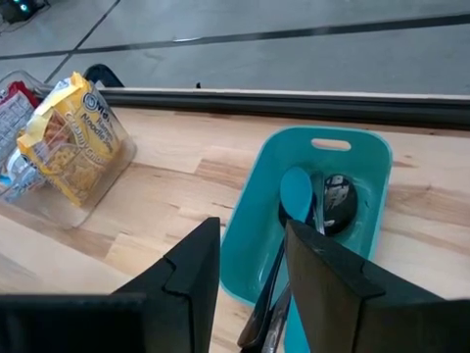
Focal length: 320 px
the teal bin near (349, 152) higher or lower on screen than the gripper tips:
higher
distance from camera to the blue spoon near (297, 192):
0.288 m
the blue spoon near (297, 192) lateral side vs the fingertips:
right
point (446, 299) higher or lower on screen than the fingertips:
lower
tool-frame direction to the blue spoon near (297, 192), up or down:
down
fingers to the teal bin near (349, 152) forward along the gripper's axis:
0.169 m
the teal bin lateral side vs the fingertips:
right
